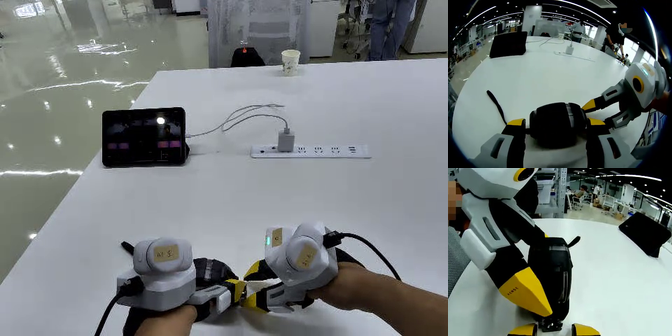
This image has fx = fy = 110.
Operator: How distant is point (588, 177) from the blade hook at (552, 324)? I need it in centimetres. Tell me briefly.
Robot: roughly 636 cm
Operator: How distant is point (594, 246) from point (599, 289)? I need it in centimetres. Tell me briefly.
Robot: roughly 15 cm
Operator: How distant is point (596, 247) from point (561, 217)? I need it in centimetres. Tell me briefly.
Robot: roughly 72 cm
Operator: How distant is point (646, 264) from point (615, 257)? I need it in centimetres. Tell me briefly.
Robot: roughly 12 cm
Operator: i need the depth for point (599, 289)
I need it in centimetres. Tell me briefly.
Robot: Estimated at 18 cm.
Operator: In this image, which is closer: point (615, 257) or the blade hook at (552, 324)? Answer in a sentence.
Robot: That's the blade hook at (552, 324).
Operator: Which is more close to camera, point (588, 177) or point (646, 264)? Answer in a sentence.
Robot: That would be point (646, 264).
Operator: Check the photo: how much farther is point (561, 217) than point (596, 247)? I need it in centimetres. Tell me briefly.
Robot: Approximately 65 cm.
